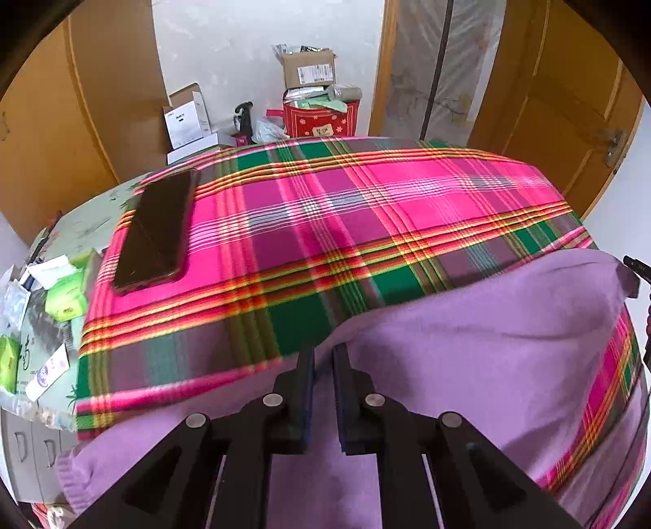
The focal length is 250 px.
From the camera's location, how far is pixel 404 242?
20.3 cm

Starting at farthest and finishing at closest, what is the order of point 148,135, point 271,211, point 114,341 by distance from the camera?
1. point 148,135
2. point 271,211
3. point 114,341

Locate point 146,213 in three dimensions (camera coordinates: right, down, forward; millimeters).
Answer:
(-187, -75, 208)

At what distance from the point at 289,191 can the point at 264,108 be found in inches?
39.17

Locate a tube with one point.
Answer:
(44, 370)

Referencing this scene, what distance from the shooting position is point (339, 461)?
10.8cm

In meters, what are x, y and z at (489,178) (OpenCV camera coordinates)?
(0.248, -0.157, 0.283)

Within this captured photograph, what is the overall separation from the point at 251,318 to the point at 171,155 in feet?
3.496

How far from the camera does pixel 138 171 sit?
63.4cm

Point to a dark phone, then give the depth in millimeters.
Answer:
(156,232), 194 millimeters

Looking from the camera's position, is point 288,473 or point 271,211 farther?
point 271,211

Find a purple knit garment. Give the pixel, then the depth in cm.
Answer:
(488, 346), 14.8 cm

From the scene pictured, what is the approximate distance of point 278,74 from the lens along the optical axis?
763 millimetres

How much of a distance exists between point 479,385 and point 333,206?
0.193 metres

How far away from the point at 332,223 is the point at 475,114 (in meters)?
1.796

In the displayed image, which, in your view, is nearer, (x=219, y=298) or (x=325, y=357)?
(x=325, y=357)

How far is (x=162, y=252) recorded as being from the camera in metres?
0.181

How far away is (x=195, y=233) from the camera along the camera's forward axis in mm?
201

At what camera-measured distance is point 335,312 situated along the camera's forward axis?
16.8 centimetres

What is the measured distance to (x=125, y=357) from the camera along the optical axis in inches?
5.45

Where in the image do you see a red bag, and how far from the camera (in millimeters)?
[317, 117], 741 millimeters
